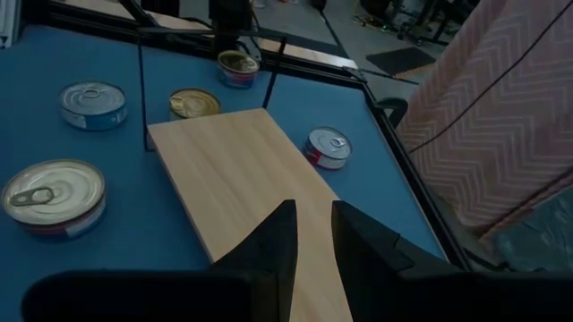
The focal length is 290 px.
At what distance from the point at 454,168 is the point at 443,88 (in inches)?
19.23

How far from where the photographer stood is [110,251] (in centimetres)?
31.9

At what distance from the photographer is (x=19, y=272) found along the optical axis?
0.282 m

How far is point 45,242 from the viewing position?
0.305 m

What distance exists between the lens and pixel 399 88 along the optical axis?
3063 millimetres

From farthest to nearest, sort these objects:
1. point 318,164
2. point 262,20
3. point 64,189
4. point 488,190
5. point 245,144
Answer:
point 262,20 → point 488,190 → point 318,164 → point 245,144 → point 64,189

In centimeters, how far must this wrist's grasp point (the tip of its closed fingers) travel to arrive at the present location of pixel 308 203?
28.7

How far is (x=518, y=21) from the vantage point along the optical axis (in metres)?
1.361

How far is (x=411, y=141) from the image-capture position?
195.4cm

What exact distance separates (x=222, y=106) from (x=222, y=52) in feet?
0.441

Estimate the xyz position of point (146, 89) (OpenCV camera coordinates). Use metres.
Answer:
(-0.254, -0.130, 0.519)

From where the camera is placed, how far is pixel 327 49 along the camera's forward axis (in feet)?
10.527

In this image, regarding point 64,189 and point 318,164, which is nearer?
point 64,189

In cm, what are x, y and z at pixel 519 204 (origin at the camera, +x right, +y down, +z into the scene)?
(121.8, 22.0, 152.3)

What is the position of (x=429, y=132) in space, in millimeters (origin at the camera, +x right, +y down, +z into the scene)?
(886, -188, 1833)

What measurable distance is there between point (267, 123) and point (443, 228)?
34.2cm

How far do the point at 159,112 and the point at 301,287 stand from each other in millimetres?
366

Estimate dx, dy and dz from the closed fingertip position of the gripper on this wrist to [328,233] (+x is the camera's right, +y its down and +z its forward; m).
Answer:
(0.039, 0.071, 0.259)

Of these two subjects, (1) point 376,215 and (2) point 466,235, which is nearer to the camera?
(1) point 376,215

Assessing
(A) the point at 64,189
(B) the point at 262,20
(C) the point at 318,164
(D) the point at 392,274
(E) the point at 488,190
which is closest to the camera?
(D) the point at 392,274

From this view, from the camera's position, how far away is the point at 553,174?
1384mm

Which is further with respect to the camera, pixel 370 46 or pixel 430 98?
pixel 370 46

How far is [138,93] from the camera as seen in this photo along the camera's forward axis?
0.507m

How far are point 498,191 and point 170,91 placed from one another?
1.760 meters

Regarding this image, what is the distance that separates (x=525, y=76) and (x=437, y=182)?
2.458ft

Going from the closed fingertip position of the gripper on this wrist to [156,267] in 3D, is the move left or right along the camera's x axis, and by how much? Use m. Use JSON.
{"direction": "left", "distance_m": 0.158}

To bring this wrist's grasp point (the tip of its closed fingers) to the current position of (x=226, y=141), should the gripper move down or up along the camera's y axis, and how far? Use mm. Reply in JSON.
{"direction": "up", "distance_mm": 49}
